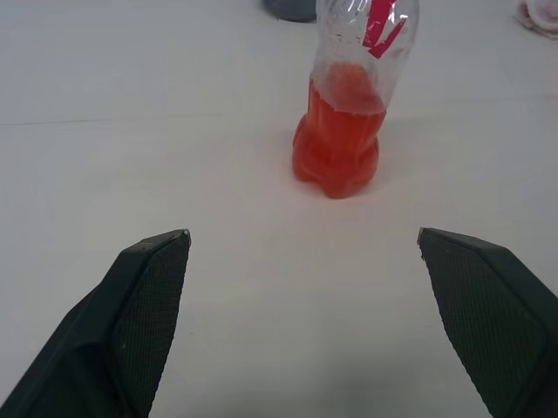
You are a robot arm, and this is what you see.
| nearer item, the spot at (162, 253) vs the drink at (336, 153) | The spot at (162, 253) |
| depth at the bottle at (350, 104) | 20 cm |
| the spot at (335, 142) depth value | 22 cm |
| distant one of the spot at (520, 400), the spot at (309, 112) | The spot at (309, 112) |
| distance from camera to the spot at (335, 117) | 20 cm |
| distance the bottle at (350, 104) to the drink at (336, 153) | 3 cm |
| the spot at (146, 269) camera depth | 7 cm |
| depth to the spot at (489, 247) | 8 cm |
